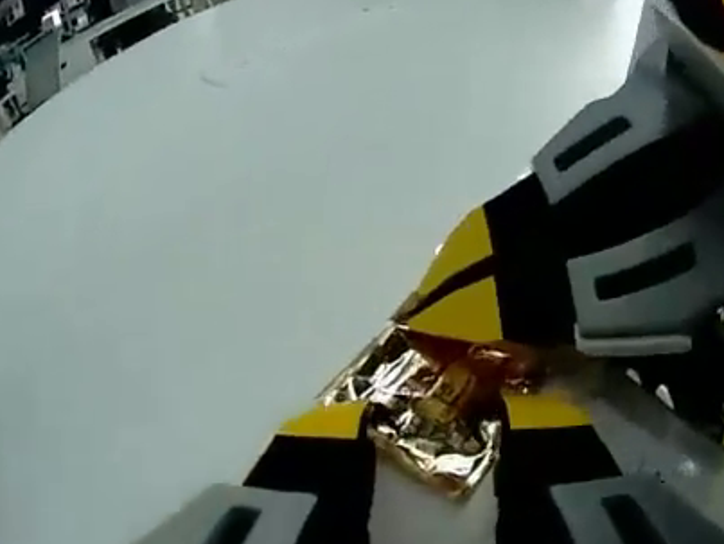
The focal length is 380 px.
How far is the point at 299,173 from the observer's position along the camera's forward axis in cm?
22.0

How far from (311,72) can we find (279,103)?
57 mm

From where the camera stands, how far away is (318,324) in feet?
0.513

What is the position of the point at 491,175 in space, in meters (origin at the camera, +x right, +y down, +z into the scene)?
(0.070, -0.052, 0.194)

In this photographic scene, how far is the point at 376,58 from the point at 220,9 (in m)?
0.608

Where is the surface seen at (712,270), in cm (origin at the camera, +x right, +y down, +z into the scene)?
(7.3, 0.3, 5.5)

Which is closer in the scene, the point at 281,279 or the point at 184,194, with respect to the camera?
the point at 281,279

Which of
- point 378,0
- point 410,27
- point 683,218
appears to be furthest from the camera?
point 378,0

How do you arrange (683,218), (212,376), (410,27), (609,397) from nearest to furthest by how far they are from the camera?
(683,218) → (609,397) → (212,376) → (410,27)

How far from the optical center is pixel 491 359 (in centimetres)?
13.2

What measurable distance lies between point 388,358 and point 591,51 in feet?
1.222

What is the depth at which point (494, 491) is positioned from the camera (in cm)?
10.1

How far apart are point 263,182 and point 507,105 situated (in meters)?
0.176

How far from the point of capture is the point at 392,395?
0.435 feet

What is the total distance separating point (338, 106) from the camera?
0.862ft

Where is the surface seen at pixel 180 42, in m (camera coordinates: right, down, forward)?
(-0.337, -0.382, 0.521)

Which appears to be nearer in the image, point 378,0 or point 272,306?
point 272,306

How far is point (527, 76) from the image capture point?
0.261 meters

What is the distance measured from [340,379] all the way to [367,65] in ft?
0.917

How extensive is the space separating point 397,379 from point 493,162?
13.5 centimetres

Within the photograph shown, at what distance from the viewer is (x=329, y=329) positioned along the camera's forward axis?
0.154 metres

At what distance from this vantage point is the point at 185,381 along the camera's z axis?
0.149 meters

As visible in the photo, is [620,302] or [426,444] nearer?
[620,302]
